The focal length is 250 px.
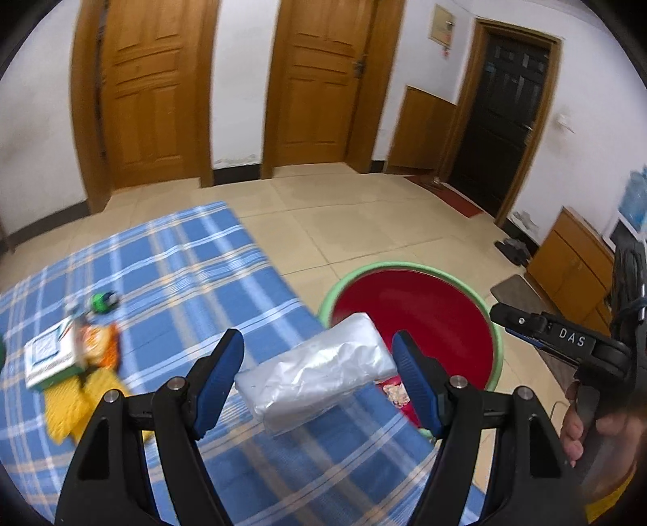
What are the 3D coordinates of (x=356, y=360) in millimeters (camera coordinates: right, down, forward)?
(16, 41, 104)

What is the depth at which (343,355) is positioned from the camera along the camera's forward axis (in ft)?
0.347

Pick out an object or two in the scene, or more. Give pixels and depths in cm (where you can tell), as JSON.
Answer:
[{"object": "box", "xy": [51, 356]}, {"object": "soft bag", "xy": [320, 370], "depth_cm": 10.0}, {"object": "plaid tablecloth", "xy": [194, 275], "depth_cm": 26.0}]

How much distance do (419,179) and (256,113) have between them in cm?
169.3

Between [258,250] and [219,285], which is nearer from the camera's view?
[219,285]

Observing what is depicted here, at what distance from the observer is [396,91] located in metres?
1.619

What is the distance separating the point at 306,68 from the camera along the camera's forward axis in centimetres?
144.1

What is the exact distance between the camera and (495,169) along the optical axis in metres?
1.848

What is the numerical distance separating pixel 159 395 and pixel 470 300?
37.0cm

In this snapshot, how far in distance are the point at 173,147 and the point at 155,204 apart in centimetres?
47.1

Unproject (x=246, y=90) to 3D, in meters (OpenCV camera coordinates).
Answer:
(-0.467, -1.117, 1.227)

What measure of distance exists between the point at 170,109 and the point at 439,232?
6.800 feet

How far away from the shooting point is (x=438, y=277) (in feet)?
1.125

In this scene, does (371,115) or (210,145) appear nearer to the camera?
(210,145)

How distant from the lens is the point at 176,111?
4.137ft

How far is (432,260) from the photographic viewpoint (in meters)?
1.292

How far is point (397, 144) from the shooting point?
79.60 inches

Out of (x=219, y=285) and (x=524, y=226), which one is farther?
(x=524, y=226)
